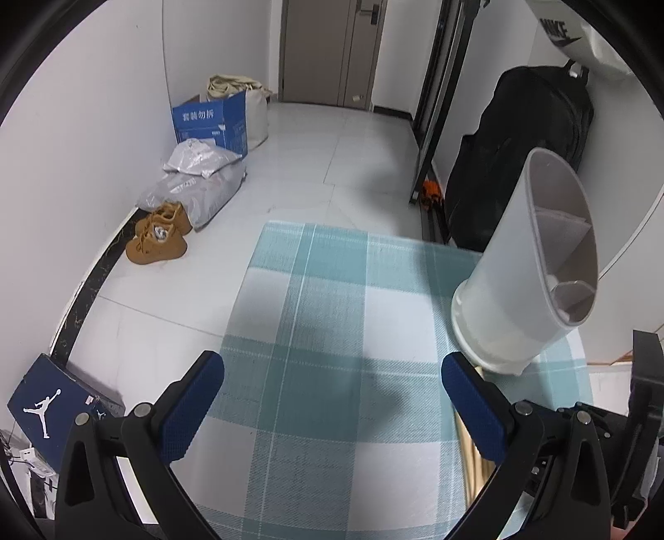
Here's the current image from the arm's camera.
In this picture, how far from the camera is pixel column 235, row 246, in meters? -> Roughly 0.804 m from the viewpoint.
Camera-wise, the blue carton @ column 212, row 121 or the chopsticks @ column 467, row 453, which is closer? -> The closer one is the chopsticks.
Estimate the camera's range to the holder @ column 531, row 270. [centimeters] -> That's 12.2 cm.
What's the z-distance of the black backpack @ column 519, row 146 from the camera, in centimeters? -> Somewhere near 29.1 cm.
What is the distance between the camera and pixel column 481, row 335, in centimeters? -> Estimated at 18.5 cm.
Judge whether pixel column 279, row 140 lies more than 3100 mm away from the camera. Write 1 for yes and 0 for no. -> 0
